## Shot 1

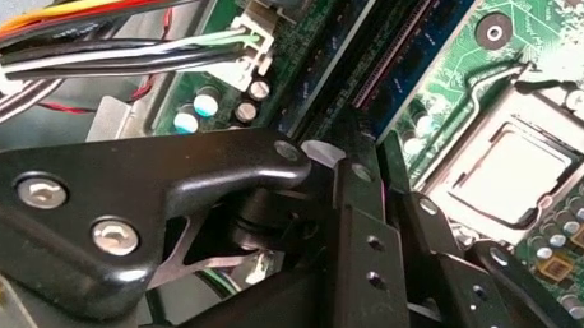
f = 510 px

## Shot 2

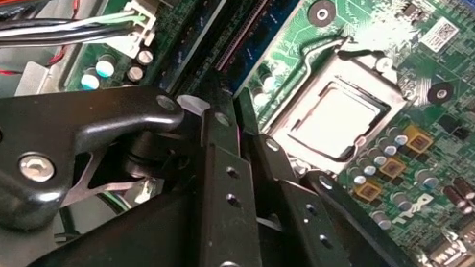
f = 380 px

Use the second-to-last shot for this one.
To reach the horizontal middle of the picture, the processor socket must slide left.
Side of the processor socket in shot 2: right.
